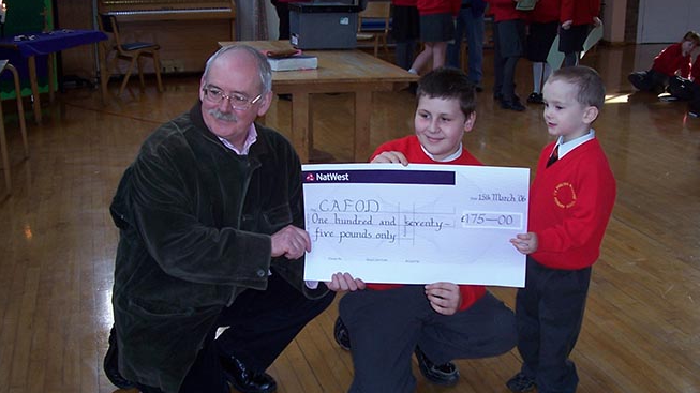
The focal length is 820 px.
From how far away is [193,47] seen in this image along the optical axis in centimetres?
902

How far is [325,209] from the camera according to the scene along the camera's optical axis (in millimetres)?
2372

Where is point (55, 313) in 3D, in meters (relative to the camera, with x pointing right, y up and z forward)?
(-1.16, -0.46, 3.27)

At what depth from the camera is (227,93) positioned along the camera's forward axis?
2.22 meters

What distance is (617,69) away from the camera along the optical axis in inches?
387

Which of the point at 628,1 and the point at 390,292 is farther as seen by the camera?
the point at 628,1

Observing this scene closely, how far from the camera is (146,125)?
666 cm

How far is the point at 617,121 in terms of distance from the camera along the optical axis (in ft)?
22.5

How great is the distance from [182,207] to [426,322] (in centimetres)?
90

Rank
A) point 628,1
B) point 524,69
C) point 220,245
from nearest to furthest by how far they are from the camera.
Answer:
1. point 220,245
2. point 524,69
3. point 628,1

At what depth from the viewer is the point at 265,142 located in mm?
2409

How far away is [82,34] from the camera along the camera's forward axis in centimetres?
714

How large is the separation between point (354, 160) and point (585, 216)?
3.06 m

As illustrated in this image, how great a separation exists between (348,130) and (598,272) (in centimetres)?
316

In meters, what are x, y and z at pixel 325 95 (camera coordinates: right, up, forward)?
(-0.24, 0.98, 8.06)

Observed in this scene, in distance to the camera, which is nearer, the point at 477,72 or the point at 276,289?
the point at 276,289

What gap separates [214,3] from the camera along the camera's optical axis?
29.0 feet

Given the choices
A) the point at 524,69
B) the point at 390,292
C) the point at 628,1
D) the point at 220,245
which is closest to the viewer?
the point at 220,245

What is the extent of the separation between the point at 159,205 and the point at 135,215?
96mm

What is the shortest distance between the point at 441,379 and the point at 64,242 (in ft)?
7.11

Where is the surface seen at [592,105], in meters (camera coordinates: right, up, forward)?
(0.69, 0.26, 2.34)

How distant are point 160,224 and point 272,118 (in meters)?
4.66

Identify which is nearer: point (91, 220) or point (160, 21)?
point (91, 220)
